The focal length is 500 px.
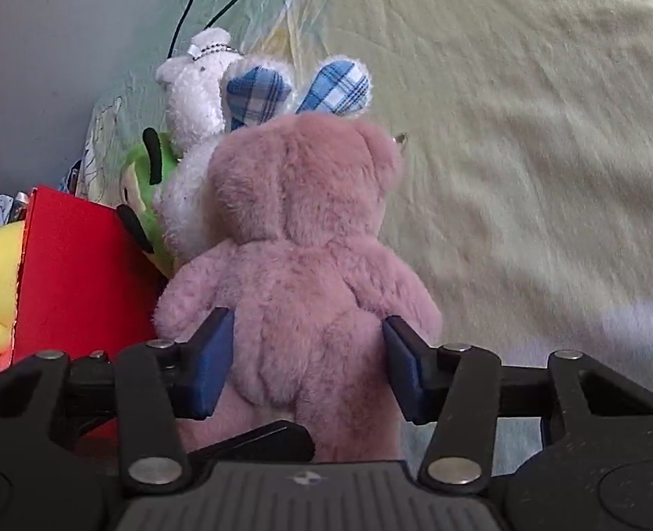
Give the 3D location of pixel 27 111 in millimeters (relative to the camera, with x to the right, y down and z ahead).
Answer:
(-571, -278, 821)

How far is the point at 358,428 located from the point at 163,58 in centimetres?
57.8

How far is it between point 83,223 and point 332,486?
377 millimetres

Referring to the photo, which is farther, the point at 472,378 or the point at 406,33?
the point at 406,33

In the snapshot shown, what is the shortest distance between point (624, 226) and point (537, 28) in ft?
0.34

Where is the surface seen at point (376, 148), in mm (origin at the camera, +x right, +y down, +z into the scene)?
(18, -42, 180)

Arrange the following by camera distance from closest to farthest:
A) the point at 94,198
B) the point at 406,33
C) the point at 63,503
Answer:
the point at 63,503 → the point at 406,33 → the point at 94,198

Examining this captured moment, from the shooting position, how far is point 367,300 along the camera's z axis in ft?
0.47

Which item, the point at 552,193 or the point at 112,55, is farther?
the point at 112,55

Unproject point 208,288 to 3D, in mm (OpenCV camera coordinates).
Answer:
(-38, 8, 163)

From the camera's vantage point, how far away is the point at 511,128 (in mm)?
208

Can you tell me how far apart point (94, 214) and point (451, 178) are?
29.4 cm

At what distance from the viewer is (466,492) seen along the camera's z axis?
57 millimetres

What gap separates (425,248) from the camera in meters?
0.23

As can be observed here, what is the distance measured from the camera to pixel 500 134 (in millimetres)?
212

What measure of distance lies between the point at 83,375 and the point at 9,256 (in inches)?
12.26

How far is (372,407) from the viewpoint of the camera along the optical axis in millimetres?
131

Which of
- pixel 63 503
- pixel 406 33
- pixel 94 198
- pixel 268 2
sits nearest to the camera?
pixel 63 503

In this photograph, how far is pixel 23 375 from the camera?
78mm

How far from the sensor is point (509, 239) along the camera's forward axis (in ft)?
0.66

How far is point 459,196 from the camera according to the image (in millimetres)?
223

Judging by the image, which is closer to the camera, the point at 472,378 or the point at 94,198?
the point at 472,378

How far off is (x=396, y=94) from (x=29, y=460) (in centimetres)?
25.4
